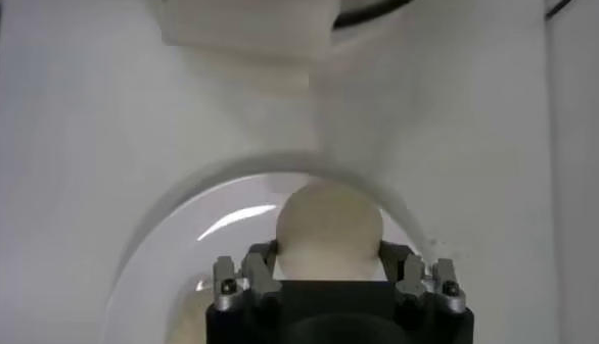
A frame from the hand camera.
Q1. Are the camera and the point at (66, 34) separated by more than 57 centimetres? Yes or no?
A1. no

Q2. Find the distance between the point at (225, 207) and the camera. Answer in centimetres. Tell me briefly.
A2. About 33.6 centimetres.

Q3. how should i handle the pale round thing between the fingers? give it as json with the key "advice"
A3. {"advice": "hold it gently by the sides and don't squeeze hard, since it looks soft and could get dented"}

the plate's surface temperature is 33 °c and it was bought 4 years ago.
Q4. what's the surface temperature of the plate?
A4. 33 °c

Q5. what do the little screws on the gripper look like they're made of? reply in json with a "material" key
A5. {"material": "metal"}

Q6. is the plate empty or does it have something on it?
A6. it has something on it

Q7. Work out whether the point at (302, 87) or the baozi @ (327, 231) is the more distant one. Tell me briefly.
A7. The point at (302, 87) is farther.

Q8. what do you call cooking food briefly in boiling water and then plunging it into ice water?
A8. blanching

